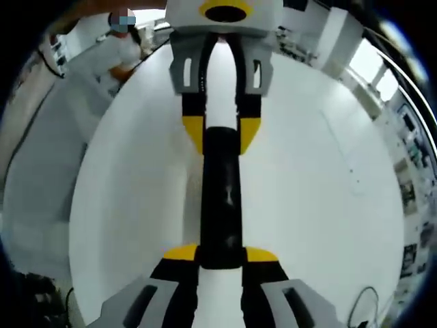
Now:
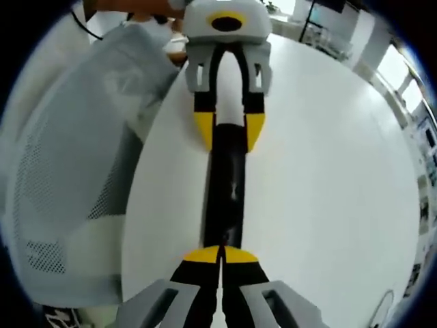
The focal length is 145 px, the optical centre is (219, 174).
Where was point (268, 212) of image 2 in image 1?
[144, 204]
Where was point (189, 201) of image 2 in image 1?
[99, 198]
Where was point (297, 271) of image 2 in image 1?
hidden
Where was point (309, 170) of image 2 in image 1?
[189, 167]
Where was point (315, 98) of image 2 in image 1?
[225, 97]
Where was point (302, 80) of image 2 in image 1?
[218, 83]
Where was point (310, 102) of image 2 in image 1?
[215, 102]
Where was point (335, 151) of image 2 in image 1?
hidden
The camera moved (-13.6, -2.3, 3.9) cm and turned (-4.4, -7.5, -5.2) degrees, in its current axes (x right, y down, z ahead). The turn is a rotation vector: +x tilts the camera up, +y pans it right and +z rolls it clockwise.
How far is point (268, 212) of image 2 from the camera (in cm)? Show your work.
Match in image 1: (144, 204)
Lens distortion: too large to triangulate
Estimated depth ≈ 15.1 cm
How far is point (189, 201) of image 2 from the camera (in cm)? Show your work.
Match in image 1: (99, 198)
Lens distortion: too large to triangulate
Estimated depth ≈ 15.4 cm
